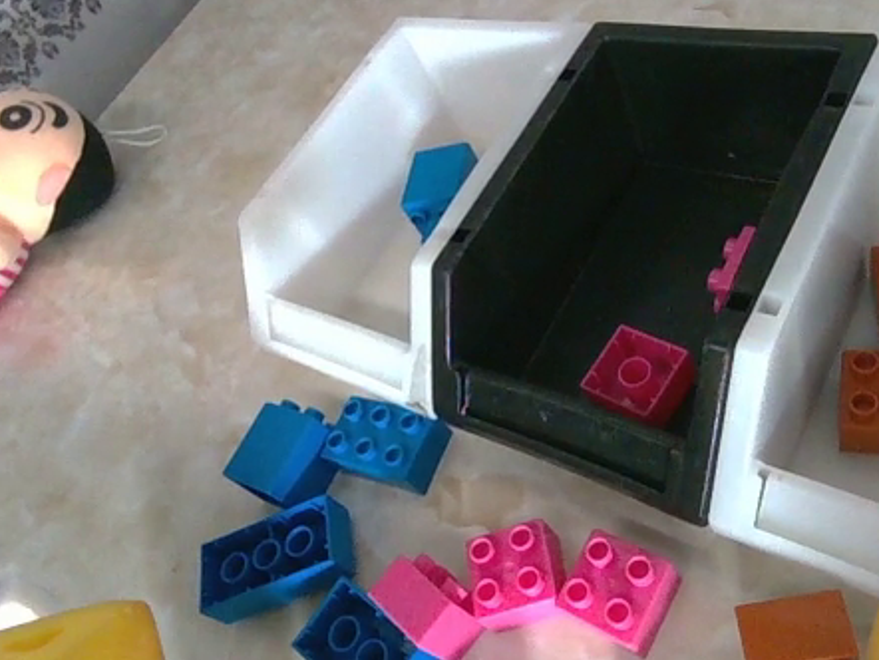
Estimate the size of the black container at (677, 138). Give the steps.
Real span: about 18.3 cm
Edges: (546, 459), (700, 28)
Apparent span = sqrt((700 - 546)^2 + (459 - 28)^2) = 458 px
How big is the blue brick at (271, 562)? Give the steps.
Real span: about 6.7 cm
Edges: (202, 591), (351, 530)
Apparent span = sqrt((351 - 202)^2 + (591 - 530)^2) = 161 px
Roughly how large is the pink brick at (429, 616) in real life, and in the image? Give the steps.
Real span: about 4.1 cm
Edges: (384, 575), (466, 650)
Apparent span = sqrt((466 - 384)^2 + (650 - 575)^2) = 111 px
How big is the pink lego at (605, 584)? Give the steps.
Real span: about 3.5 cm
Edges: (573, 568), (665, 614)
Apparent span = sqrt((665 - 573)^2 + (614 - 568)^2) = 103 px
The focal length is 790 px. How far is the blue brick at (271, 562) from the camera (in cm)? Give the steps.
Depth = focal length * real span / apparent span = 790 * 6.7 / 161 = 32.9 cm
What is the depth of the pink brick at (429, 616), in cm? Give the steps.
Depth = focal length * real span / apparent span = 790 * 4.1 / 111 = 29.2 cm
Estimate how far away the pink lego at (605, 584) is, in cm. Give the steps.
Depth = focal length * real span / apparent span = 790 * 3.5 / 103 = 26.8 cm
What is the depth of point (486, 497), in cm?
32.8
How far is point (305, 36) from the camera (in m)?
0.606
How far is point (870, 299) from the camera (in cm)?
30.7
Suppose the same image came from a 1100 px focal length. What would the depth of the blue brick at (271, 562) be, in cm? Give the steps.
Depth = focal length * real span / apparent span = 1100 * 6.7 / 161 = 45.8 cm
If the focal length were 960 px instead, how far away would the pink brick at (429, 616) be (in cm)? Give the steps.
Depth = focal length * real span / apparent span = 960 * 4.1 / 111 = 35.5 cm
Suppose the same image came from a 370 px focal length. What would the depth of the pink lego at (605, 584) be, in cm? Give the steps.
Depth = focal length * real span / apparent span = 370 * 3.5 / 103 = 12.6 cm
